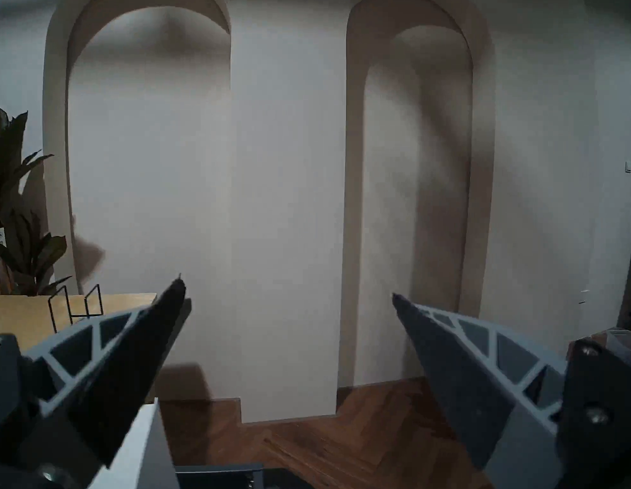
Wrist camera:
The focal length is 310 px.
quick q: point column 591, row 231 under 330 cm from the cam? Yes
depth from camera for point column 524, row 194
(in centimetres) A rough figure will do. Approximately 159 cm.
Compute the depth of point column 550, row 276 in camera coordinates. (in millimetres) About 1754 mm.
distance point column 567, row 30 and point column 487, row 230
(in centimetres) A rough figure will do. The distance is about 133 cm.
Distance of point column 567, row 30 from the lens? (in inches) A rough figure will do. 58 in from the camera.
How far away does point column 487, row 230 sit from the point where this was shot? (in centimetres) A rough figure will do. Point column 487, row 230 sits about 160 cm away.
